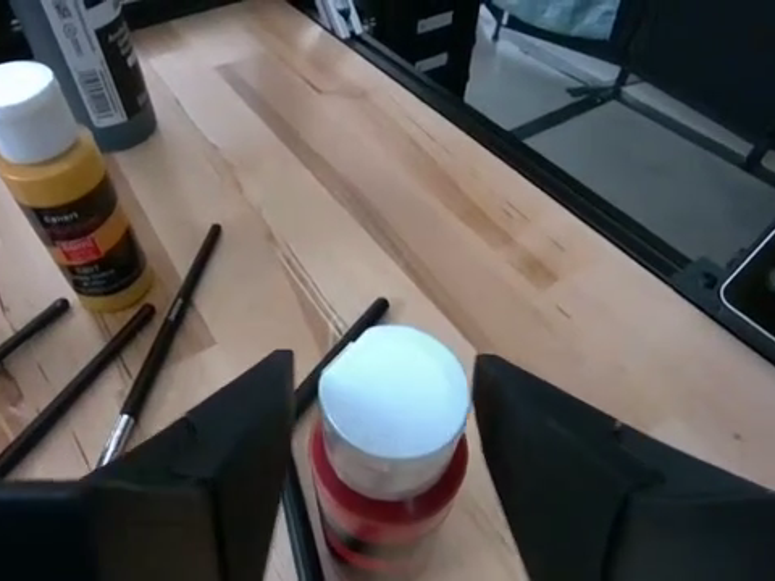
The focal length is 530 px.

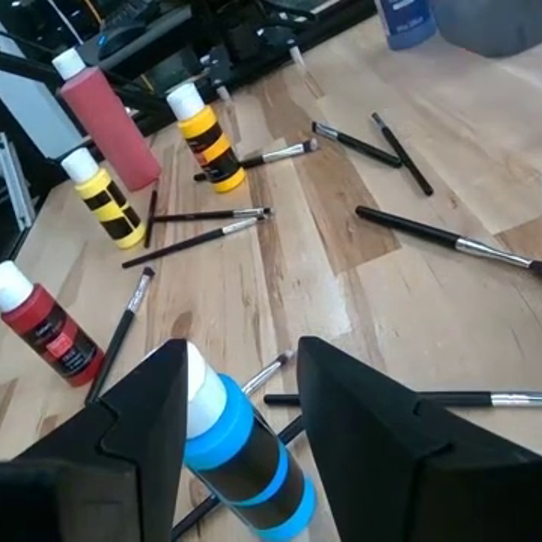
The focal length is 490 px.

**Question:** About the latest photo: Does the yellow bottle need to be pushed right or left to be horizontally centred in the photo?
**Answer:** right

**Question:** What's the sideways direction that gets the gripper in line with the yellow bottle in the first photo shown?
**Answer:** left

